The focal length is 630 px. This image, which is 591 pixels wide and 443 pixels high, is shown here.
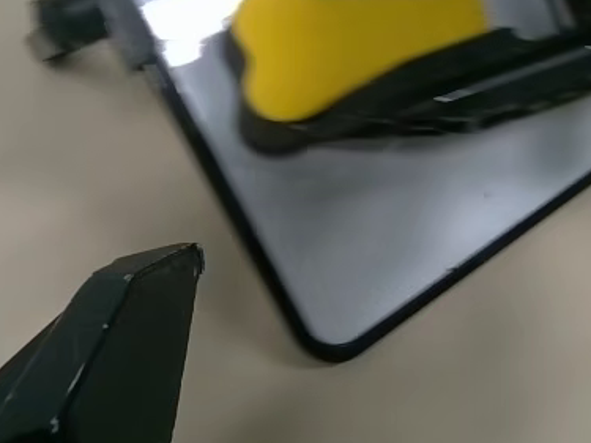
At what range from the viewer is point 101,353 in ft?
0.226

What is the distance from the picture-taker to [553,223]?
0.188 m

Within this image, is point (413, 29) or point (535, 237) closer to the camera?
point (413, 29)

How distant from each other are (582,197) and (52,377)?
0.174 metres

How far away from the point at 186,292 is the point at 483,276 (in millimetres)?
105

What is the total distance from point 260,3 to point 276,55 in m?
0.013

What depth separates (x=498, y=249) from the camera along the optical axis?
18.0 cm

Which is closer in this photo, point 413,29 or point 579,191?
point 413,29

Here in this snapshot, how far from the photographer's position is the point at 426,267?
0.559 ft

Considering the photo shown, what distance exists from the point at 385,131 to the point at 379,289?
1.97 inches

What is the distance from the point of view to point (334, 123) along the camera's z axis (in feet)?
0.421

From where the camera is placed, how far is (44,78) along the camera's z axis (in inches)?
7.81

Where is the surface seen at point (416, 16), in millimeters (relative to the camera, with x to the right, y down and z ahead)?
(27, -46, 138)

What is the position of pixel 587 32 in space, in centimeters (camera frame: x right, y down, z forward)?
(6.3, -4.1, 12.7)

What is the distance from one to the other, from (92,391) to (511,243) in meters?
0.146

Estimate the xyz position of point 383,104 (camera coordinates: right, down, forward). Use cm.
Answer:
(1.8, -2.4, 12.5)

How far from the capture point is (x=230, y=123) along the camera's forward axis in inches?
5.98

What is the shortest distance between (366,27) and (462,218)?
2.60 inches

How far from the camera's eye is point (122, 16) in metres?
0.141

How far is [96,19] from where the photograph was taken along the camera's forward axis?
0.456 feet

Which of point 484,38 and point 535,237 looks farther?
point 535,237
